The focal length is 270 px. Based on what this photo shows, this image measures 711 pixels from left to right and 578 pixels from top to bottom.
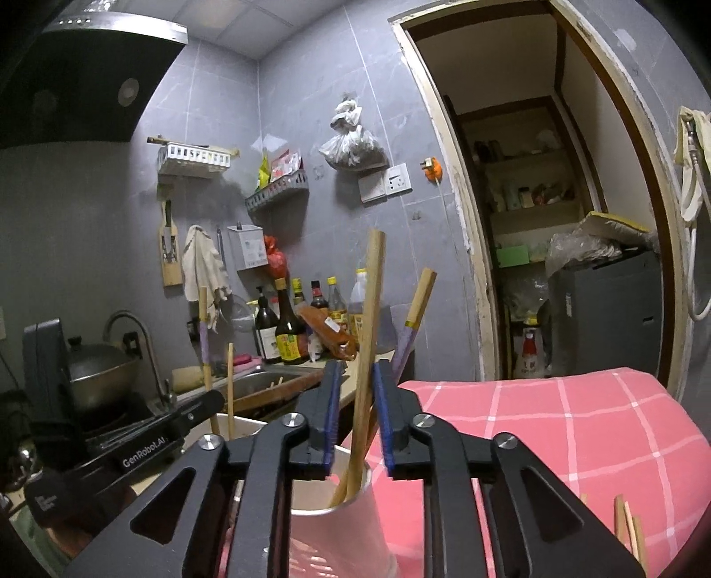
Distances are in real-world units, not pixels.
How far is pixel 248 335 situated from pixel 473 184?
3.084 feet

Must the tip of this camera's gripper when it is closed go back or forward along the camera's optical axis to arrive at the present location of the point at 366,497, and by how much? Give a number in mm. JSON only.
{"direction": "back", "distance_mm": 23}

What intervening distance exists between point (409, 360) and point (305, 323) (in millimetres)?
348

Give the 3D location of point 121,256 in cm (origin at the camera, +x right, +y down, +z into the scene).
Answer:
(-67.9, -11.8, 57.9)

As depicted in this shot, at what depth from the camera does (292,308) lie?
92.7cm

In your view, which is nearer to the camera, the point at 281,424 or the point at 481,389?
the point at 281,424

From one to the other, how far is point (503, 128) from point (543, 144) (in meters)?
0.336

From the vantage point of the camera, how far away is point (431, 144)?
0.701 meters

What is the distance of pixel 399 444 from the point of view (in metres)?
0.072

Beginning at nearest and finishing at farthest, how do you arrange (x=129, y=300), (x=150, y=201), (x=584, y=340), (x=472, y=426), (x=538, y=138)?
(x=472, y=426) < (x=129, y=300) < (x=150, y=201) < (x=584, y=340) < (x=538, y=138)

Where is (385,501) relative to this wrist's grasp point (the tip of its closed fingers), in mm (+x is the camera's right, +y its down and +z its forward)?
(31, 164, 83)

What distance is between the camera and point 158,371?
54.5 cm

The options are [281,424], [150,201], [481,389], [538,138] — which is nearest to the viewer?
[281,424]

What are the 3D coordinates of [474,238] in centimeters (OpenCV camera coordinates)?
(33.9, -16.2, 69.9)

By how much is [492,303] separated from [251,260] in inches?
31.59

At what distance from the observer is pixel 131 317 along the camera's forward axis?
20.24 inches

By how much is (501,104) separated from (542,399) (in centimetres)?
211.8

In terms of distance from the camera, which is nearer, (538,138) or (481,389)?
(481,389)

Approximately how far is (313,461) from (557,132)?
2.312 m

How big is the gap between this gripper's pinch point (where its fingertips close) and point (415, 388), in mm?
381

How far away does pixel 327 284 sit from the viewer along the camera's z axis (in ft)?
3.175

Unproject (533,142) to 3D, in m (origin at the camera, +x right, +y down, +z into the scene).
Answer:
(1.333, -1.143, 1.446)

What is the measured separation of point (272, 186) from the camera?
908mm

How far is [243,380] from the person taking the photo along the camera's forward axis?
77.6 centimetres

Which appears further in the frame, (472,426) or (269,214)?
(269,214)

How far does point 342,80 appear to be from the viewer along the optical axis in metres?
0.810

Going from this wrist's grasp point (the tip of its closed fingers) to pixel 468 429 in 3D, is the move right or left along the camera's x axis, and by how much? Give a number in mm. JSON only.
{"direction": "right", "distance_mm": 144}
